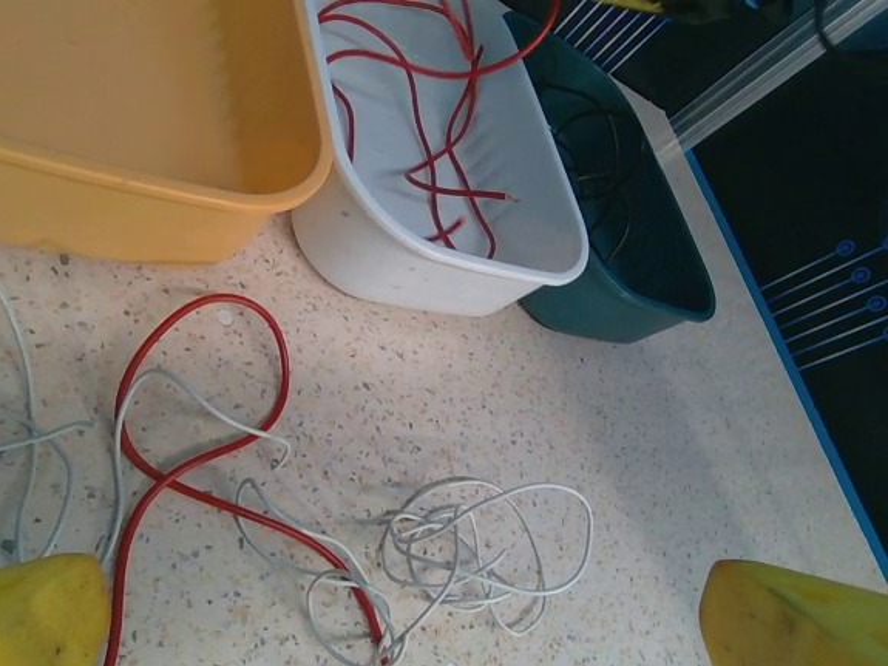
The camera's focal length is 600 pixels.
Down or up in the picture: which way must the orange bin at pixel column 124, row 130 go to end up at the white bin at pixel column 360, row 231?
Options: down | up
down
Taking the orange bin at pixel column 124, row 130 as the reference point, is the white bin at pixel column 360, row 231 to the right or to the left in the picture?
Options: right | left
right
